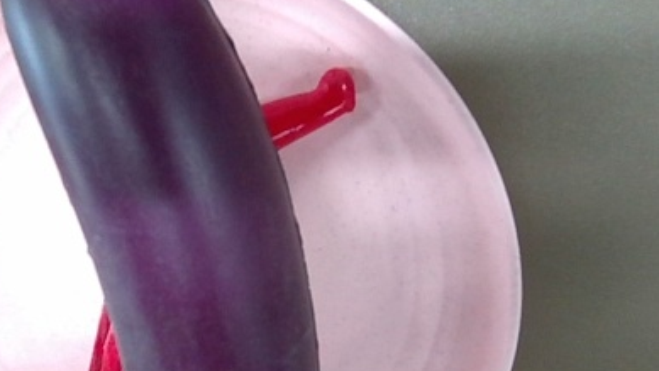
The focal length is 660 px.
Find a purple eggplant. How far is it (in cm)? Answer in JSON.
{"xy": [131, 70], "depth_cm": 9.1}
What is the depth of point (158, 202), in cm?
9.8
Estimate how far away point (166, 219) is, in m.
0.099
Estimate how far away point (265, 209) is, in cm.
10.6
